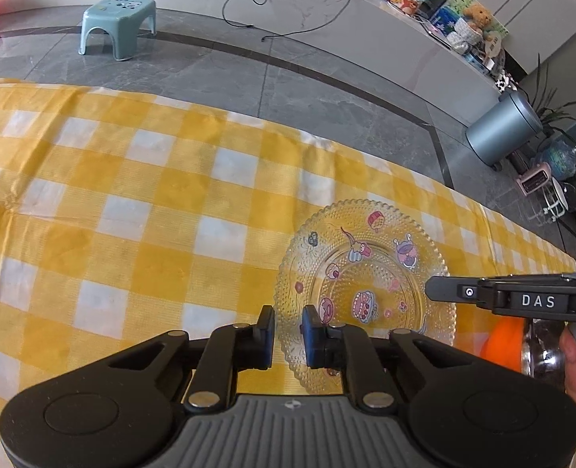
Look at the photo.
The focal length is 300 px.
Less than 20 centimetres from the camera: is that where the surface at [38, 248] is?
Yep.

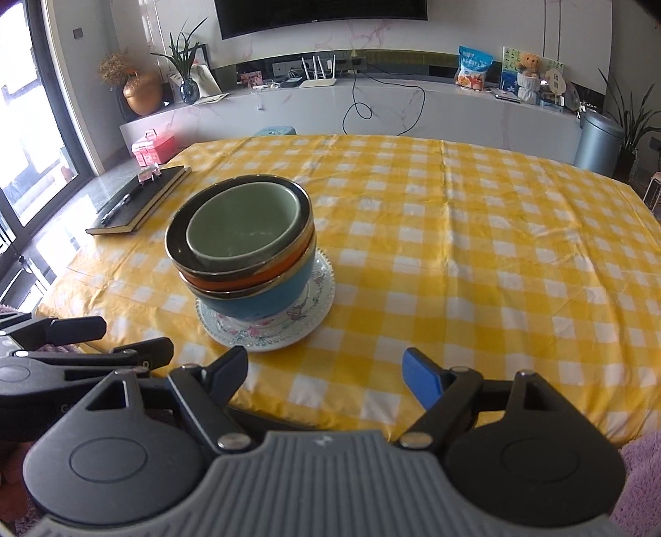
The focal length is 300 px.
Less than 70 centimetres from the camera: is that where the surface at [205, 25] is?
Nope.

